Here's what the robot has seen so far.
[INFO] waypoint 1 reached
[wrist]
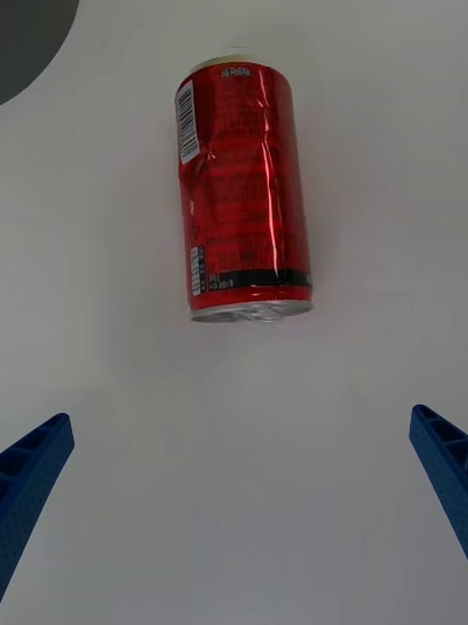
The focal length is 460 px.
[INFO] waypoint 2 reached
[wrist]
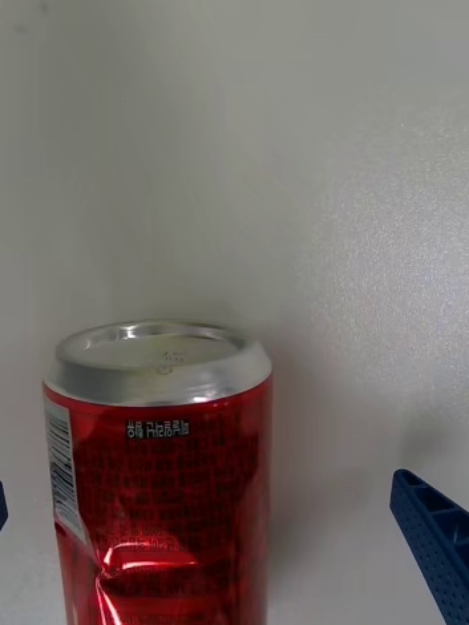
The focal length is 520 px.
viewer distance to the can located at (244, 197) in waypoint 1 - 6.9 inches
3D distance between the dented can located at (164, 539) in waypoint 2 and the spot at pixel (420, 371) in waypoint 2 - 3.1 inches
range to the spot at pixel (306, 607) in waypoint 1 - 7.9 inches
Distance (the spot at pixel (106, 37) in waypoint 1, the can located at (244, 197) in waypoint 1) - 6.1 inches
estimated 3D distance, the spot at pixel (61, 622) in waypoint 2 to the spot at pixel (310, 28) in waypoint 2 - 7.6 inches
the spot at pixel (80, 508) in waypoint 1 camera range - 9.0 inches
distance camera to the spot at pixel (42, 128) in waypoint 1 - 10.0 inches
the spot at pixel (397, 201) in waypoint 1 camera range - 8.2 inches
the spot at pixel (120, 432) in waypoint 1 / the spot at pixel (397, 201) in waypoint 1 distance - 6.8 inches
